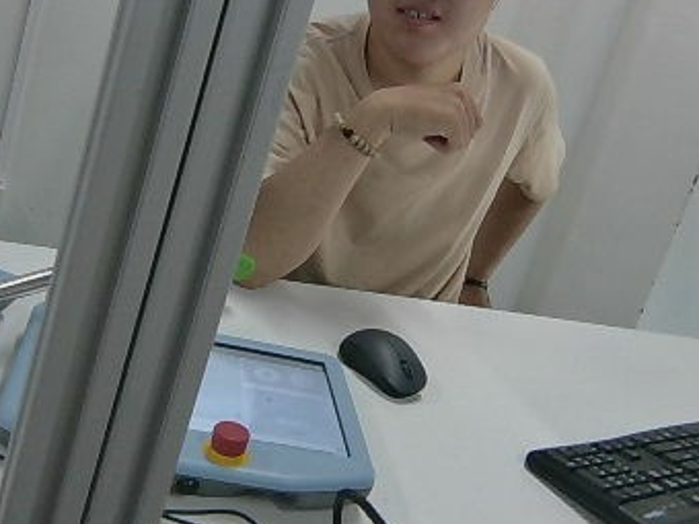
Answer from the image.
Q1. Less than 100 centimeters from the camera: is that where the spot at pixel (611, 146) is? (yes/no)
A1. no

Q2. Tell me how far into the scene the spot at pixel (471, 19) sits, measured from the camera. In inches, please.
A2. around 44.2 inches

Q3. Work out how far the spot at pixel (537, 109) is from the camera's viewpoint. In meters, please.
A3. around 1.399 meters

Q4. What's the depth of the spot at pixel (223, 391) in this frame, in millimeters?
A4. around 830 millimeters

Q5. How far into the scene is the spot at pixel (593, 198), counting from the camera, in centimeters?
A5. around 236.3 centimeters

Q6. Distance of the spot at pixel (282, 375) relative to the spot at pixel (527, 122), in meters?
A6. around 0.678 meters

